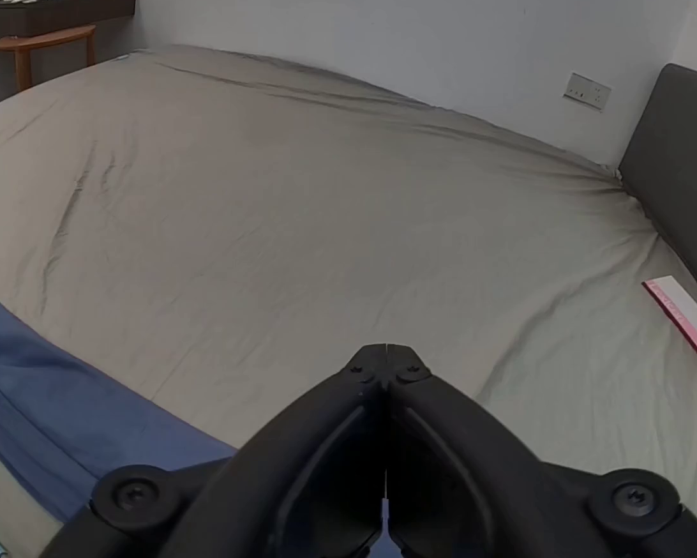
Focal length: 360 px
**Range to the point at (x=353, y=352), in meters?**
0.433 m

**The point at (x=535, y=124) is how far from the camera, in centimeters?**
114.0 cm

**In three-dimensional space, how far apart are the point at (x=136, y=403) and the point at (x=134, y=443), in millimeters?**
45 mm

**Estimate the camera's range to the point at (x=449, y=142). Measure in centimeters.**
95.6 cm

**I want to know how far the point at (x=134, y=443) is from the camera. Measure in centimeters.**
29.8 cm

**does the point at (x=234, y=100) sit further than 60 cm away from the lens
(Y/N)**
Y

